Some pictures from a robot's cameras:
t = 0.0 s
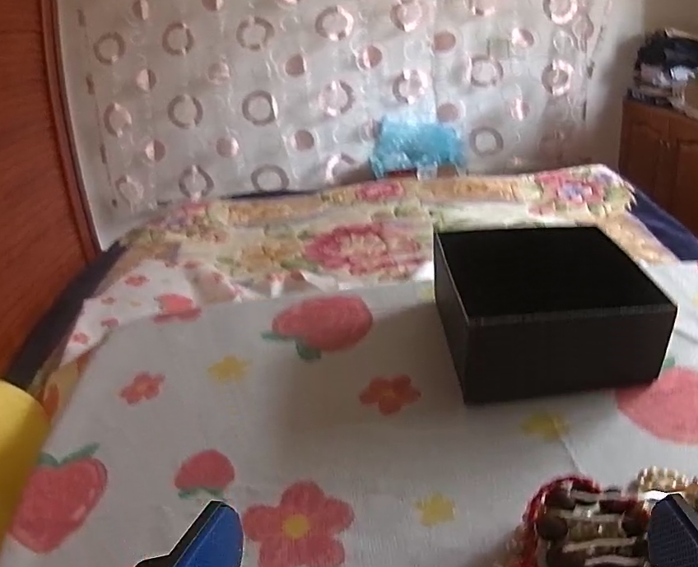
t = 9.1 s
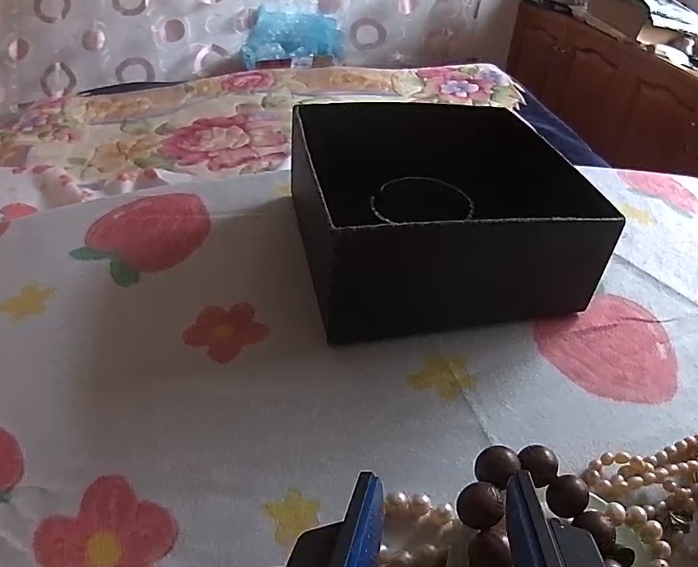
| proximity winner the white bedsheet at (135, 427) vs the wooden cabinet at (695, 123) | The white bedsheet |
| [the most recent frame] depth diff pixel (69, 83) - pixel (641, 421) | 152.5 centimeters |
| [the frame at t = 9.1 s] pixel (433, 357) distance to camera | 20.5 centimeters |
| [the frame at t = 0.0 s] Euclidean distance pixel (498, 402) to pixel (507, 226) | 14.0 centimeters |
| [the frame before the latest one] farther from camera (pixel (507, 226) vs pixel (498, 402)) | Pixel (507, 226) |
